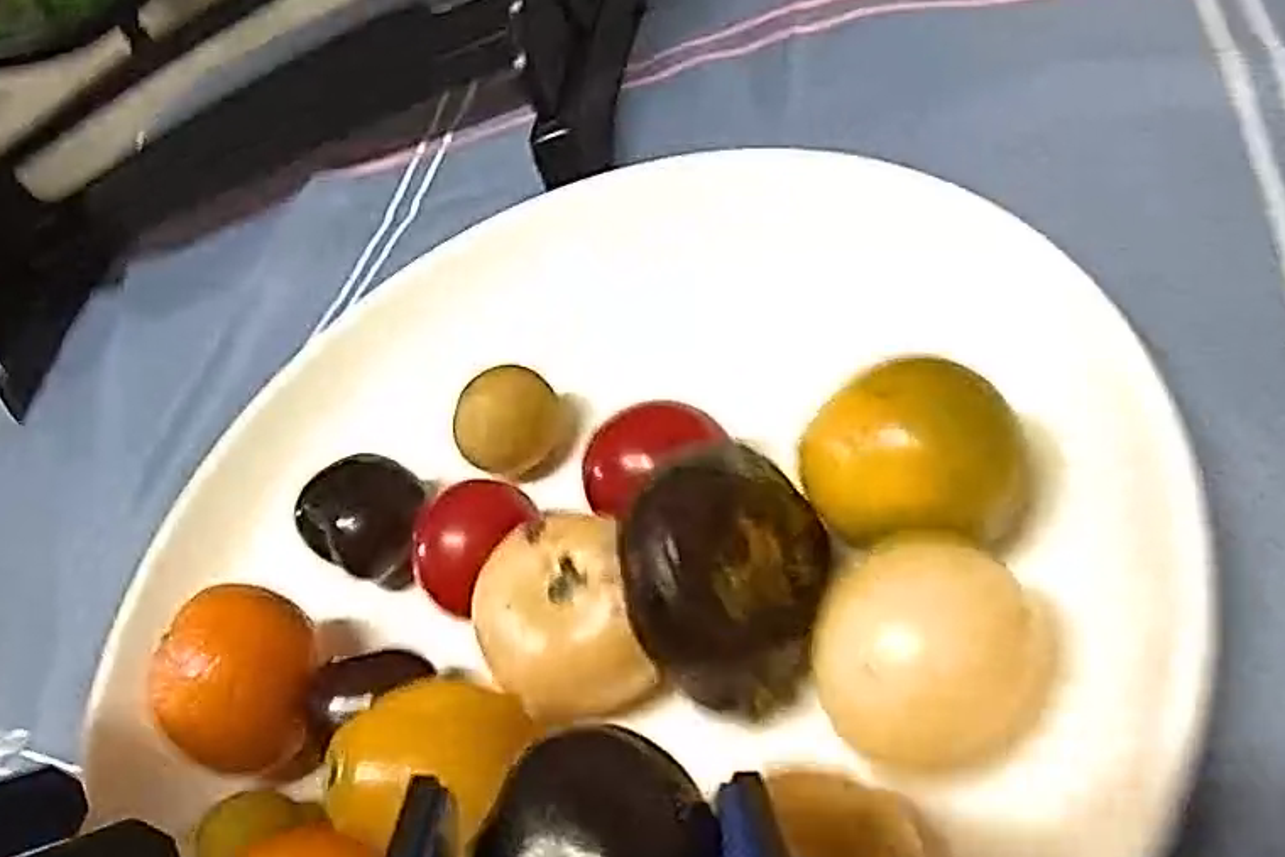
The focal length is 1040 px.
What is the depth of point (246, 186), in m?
0.484
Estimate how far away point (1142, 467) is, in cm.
15.5
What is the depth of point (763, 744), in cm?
18.9
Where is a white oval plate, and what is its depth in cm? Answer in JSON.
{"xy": [736, 281], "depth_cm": 24.7}
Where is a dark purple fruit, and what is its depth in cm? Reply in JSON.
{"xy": [360, 511], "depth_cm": 24.8}
